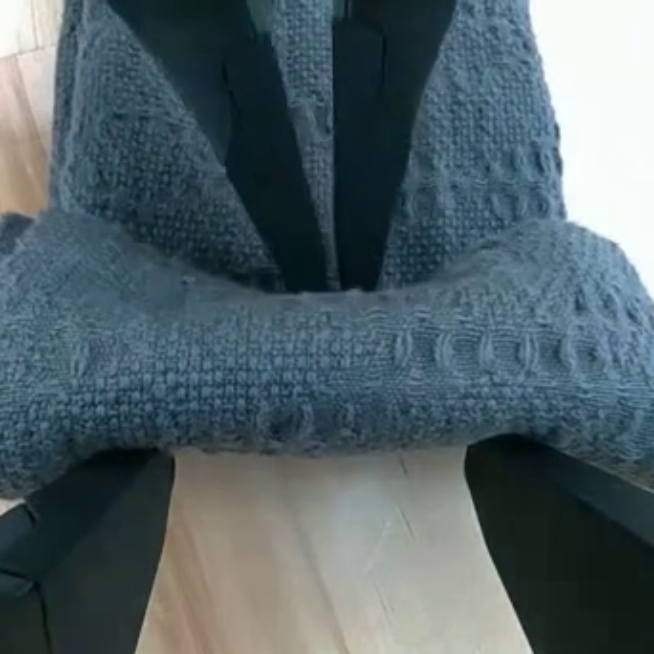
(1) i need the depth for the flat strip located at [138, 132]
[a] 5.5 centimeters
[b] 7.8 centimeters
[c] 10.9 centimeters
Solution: [c]
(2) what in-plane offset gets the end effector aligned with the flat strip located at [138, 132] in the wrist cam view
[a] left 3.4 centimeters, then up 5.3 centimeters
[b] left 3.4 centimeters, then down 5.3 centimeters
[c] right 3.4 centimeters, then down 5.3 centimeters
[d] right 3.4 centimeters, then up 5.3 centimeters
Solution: [a]
